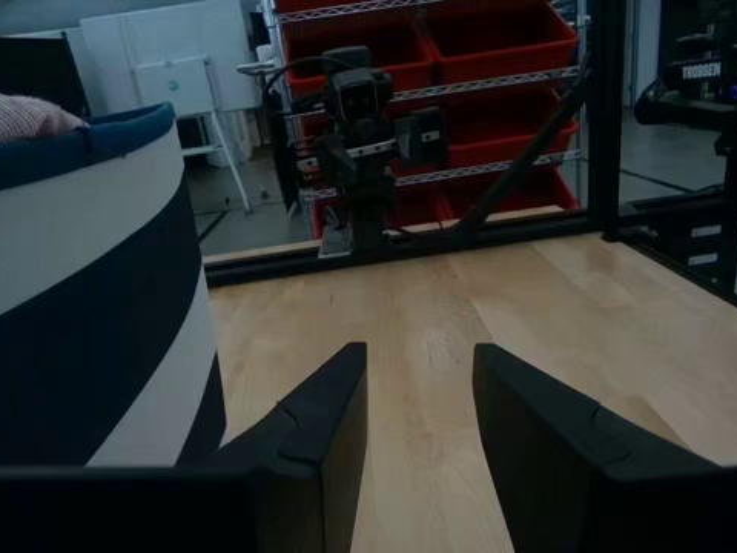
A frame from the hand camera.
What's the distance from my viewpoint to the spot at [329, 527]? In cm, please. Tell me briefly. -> From the viewpoint of this photo, the spot at [329, 527] is 6.2 cm away.
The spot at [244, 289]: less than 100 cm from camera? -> yes
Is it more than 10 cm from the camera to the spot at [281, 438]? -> no
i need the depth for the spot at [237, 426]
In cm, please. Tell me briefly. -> The distance between the lens and the spot at [237, 426] is 42.6 cm.
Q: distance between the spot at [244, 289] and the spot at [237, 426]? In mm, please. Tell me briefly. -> The spot at [244, 289] and the spot at [237, 426] are 342 mm apart.
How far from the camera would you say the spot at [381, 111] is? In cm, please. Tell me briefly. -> From the viewpoint of this photo, the spot at [381, 111] is 58.8 cm away.
